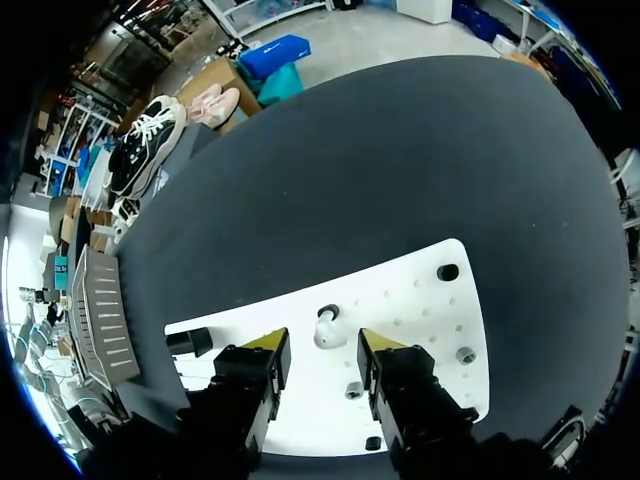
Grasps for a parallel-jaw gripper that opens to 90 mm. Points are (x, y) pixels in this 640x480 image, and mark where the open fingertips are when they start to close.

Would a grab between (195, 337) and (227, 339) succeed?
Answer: Yes

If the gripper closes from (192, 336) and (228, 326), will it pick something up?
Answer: Yes

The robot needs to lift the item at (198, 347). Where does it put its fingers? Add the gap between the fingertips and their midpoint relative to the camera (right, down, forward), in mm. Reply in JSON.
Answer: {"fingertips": [[197, 318], [223, 356]], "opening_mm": 42, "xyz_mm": [-98, 74, 151]}

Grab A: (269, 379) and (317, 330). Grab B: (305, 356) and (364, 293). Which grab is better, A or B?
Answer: B

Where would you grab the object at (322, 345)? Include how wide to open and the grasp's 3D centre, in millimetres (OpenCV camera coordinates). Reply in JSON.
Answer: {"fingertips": [[307, 331], [362, 312]], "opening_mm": 38, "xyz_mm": [6, 45, 127]}

